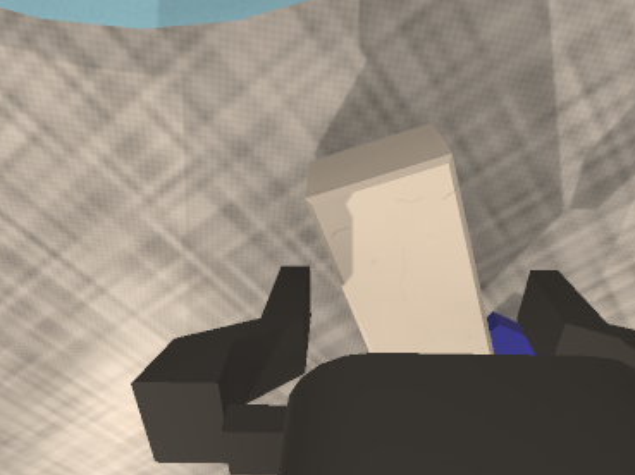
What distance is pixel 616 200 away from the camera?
124mm

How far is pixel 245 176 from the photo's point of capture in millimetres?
125

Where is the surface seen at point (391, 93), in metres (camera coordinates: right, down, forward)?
(0.020, -0.038, 0.111)

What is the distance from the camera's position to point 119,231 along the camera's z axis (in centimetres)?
13.7

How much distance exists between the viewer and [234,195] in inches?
5.07

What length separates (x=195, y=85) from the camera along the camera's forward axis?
0.368 ft

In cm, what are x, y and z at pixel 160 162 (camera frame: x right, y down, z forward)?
(-4.4, -2.1, 12.4)

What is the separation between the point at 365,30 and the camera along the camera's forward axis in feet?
0.339

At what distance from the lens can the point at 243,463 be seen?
0.083 metres

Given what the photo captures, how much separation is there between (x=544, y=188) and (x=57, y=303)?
164 mm

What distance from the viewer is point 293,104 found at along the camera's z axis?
0.114 metres

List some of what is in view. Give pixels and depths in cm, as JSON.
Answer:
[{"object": "block", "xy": [401, 243], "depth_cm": 10.5}]

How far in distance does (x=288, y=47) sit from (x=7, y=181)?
0.297 ft
